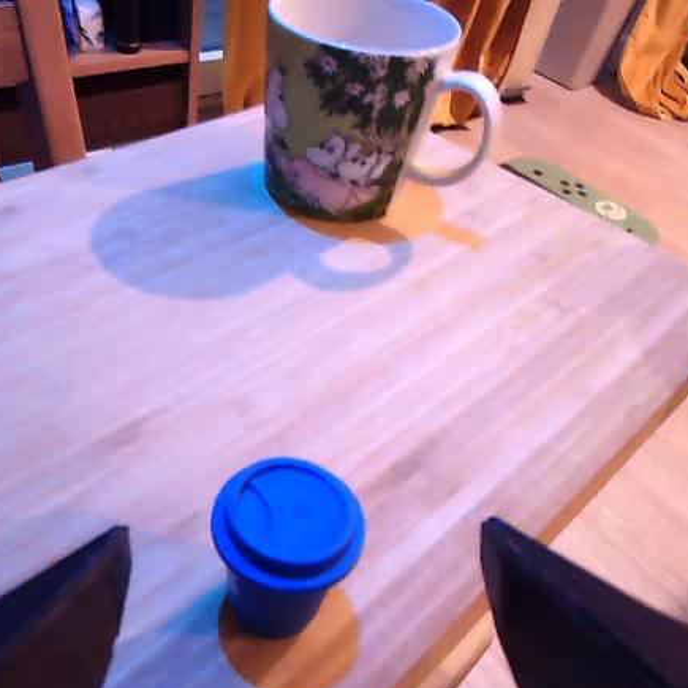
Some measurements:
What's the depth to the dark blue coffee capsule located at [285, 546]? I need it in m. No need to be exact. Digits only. 0.16
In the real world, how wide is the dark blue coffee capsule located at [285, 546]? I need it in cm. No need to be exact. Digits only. 4
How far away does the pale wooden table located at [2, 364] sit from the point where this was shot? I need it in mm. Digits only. 251
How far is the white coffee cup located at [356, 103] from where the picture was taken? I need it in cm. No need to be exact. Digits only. 29
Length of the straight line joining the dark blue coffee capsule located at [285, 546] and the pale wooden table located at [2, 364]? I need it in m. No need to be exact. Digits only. 0.14
